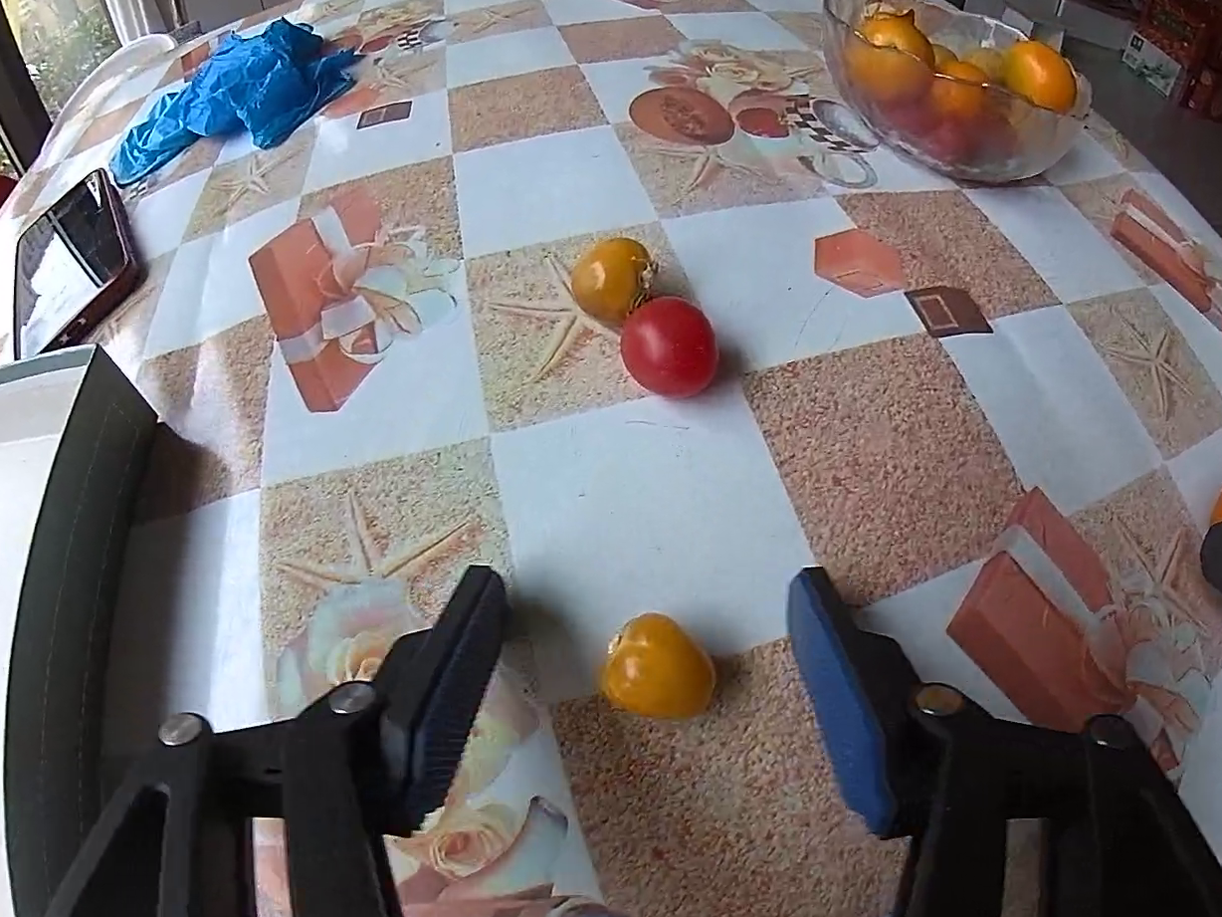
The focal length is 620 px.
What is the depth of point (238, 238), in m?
0.19
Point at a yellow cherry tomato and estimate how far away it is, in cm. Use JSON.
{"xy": [653, 673], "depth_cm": 10.2}
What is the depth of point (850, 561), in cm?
12.9
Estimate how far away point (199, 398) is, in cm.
15.3
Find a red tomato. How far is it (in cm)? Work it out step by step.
Pixel: (670, 345)
Edge pixels: (668, 297), (668, 395)
Size in pixels = 395 − 297 = 98 px
Real size ≈ 2.3 cm
Depth = focal length × real size ÷ size in pixels = 620 × 2.3 ÷ 98 = 14.6 cm
